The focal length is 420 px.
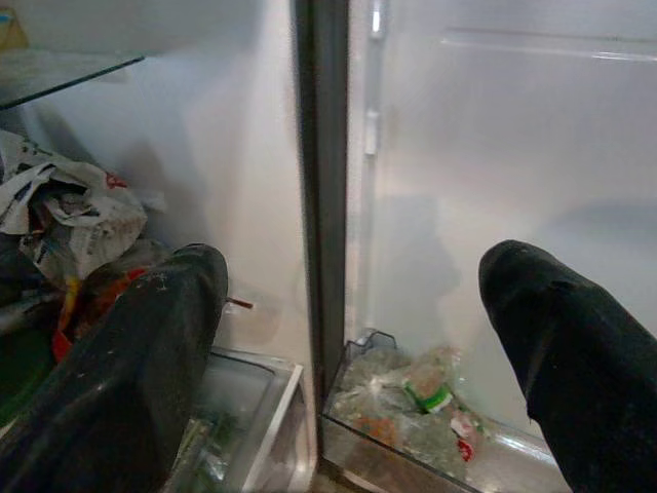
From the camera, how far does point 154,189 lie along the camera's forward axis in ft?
1.436

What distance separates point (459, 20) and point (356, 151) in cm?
11.7

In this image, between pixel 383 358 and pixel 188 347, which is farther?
pixel 383 358

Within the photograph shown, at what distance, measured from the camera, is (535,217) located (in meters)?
0.323

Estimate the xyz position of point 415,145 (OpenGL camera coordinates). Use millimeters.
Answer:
(66, 77, -326)

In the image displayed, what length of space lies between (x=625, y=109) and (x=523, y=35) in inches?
3.11

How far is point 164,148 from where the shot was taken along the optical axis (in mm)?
408

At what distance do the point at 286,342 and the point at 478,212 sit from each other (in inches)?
12.25

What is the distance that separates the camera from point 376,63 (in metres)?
0.301

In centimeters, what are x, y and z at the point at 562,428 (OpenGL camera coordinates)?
(4.0, -3.1, -7.2)

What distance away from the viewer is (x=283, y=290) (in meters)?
0.485

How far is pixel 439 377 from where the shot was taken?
1.382ft

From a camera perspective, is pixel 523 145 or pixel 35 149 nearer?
pixel 523 145

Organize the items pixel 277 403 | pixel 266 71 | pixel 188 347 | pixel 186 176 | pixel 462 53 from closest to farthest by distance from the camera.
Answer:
1. pixel 188 347
2. pixel 462 53
3. pixel 266 71
4. pixel 186 176
5. pixel 277 403

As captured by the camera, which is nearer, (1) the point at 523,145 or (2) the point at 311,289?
(1) the point at 523,145

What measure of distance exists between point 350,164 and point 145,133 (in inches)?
8.02

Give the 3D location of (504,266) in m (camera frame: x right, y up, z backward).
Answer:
(0.039, -0.005, -0.094)

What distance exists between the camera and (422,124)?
12.38 inches

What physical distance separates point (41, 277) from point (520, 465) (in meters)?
0.491

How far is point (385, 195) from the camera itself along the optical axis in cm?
36.0

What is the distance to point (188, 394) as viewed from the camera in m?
0.075

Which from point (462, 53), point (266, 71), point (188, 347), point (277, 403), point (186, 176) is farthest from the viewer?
point (277, 403)

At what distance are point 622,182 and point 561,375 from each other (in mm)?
276
